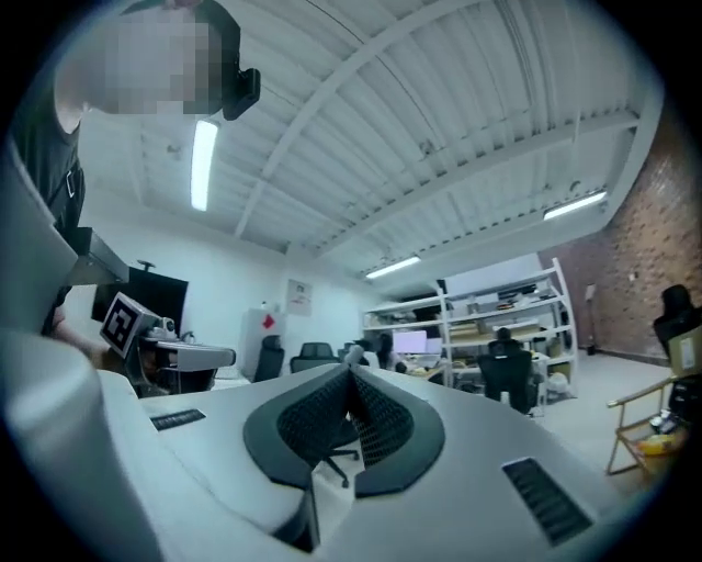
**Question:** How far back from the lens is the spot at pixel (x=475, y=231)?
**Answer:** 140.8 inches

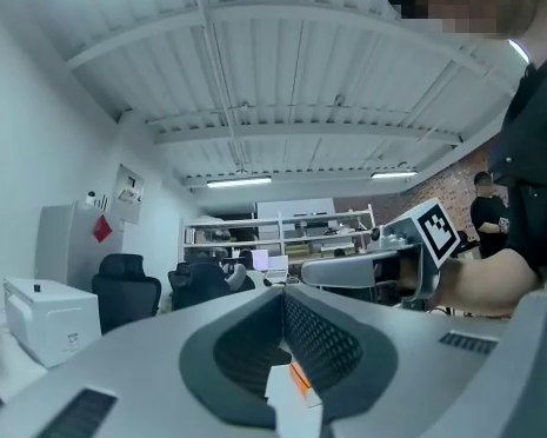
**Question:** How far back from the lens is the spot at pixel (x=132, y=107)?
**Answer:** 92.0 inches

